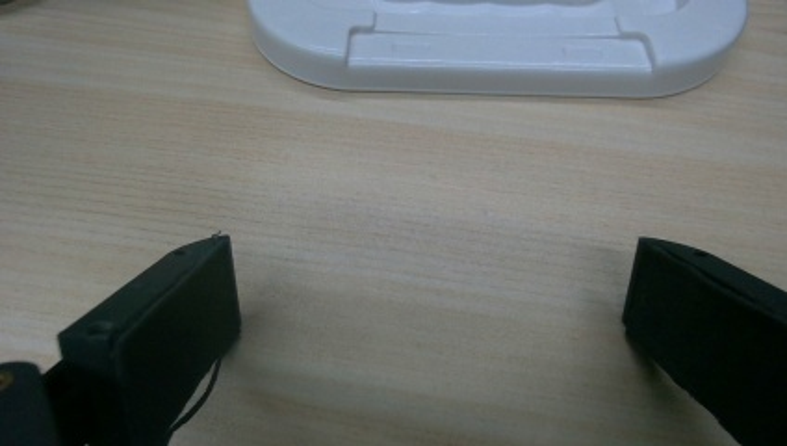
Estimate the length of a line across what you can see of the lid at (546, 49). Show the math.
Real span: about 14.9 cm
Edges: (258, 49), (730, 49)
Apparent span = 730 - 258 = 472 px
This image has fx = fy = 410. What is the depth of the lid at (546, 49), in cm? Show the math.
Depth = focal length * real span / apparent span = 410 * 14.9 / 472 = 12.9 cm
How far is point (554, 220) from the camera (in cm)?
11.0
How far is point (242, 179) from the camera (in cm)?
11.6
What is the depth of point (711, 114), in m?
0.127
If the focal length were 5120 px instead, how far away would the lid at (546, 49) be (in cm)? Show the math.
Depth = focal length * real span / apparent span = 5120 * 14.9 / 472 = 161.6 cm
